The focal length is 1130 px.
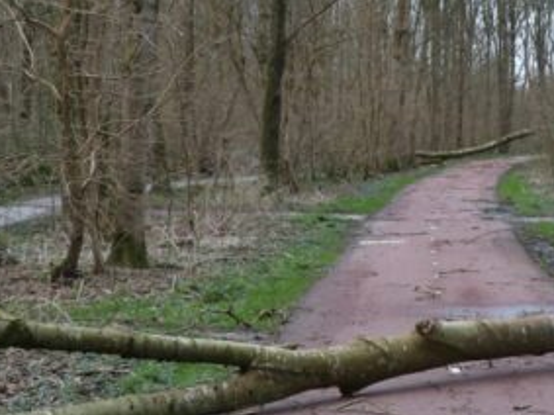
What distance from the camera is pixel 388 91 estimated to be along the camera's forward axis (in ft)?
128

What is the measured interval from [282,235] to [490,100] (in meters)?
45.5

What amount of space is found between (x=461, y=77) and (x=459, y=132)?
2801 millimetres

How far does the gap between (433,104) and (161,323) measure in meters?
41.3

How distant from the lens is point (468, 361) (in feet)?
28.2

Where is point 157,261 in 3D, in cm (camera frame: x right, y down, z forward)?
(-152, 69, 1513)

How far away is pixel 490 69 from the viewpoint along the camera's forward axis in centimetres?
6203

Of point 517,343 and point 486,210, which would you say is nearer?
point 517,343

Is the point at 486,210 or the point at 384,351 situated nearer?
the point at 384,351

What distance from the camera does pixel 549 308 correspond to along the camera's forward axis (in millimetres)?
11033

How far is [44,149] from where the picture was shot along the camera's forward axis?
1362 centimetres

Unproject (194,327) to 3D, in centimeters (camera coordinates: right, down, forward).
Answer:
(-73, 109, 1060)

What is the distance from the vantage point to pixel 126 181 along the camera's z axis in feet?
45.6

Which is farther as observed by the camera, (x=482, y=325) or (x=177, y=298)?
(x=177, y=298)

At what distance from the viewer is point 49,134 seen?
44.8ft

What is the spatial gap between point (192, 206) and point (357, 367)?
10281mm

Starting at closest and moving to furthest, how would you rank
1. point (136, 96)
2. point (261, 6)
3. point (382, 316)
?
point (382, 316) → point (136, 96) → point (261, 6)

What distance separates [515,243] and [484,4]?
1782 inches

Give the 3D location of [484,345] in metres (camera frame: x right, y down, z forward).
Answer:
(1.56, 1.04, 8.41)

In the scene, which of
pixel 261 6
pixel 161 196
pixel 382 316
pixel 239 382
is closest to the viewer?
pixel 239 382

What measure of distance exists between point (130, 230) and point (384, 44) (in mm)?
25413

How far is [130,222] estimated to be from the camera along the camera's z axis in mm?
14332

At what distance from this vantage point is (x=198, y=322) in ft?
35.8
